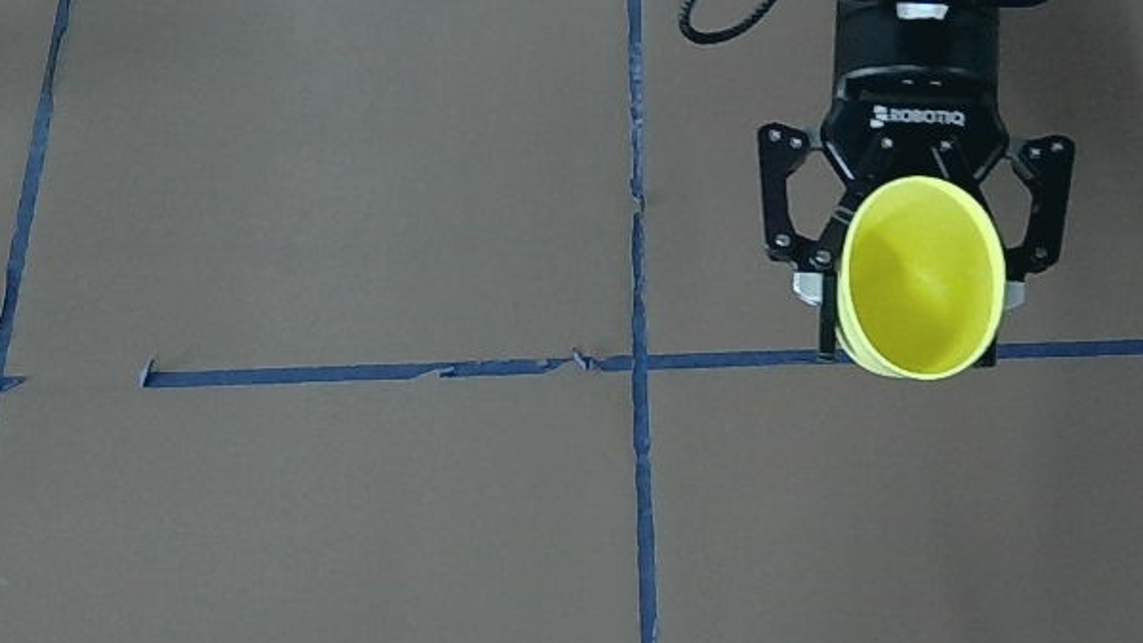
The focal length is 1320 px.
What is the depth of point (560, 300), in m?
0.850
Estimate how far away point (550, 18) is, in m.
0.932
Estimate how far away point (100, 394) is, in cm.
81.1
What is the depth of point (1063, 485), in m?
0.815
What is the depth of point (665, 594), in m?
0.778
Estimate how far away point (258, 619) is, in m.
0.761
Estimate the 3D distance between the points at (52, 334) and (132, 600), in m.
0.177
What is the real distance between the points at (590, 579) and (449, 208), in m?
0.261
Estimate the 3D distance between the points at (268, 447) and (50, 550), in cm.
13.3
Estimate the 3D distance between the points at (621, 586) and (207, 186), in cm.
38.2
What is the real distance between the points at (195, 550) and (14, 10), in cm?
41.2
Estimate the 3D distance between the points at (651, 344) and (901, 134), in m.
0.308
